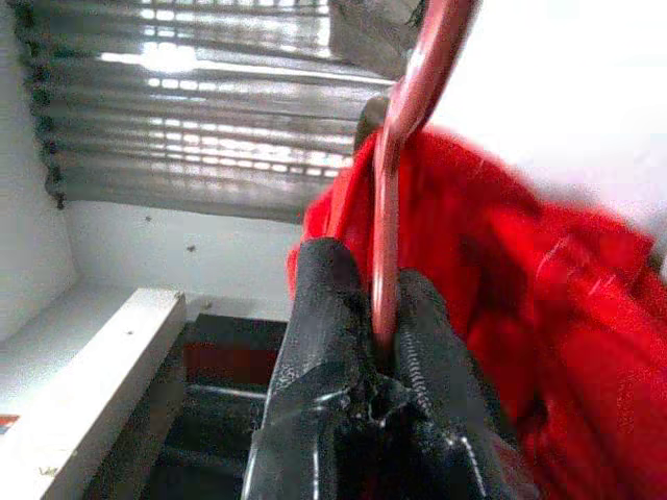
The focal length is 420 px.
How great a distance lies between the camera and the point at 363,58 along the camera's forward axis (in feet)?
3.547

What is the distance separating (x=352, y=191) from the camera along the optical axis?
0.110 metres

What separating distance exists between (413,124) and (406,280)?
2.9 cm

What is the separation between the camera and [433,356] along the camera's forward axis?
0.063 meters

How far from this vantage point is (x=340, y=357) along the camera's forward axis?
0.059 meters

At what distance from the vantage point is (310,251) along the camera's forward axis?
0.085 m

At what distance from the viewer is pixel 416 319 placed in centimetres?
6.9

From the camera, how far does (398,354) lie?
2.57 inches

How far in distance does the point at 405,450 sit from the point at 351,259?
0.035 meters

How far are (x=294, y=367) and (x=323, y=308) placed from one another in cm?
1.0

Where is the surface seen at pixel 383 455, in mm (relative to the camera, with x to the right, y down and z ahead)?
(7, 29, 58)

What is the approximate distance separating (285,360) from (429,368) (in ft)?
0.071

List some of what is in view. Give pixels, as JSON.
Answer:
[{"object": "thin pink-red hanger", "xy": [386, 198]}]

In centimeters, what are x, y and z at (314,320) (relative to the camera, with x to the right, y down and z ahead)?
(-0.3, 1.1, 6.5)

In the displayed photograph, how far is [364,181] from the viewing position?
0.363ft
